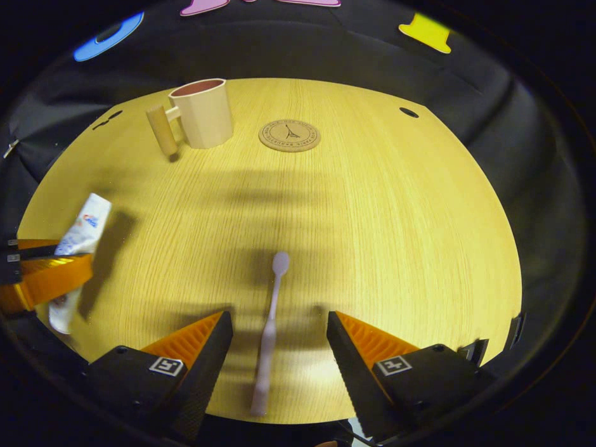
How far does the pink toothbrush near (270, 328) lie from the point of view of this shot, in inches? 5.7
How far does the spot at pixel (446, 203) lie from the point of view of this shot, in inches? 9.6
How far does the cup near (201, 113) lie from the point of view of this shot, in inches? 8.0
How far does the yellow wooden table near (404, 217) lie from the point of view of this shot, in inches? 8.7
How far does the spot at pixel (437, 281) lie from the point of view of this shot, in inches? 7.1
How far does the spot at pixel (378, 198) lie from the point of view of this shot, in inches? 9.1
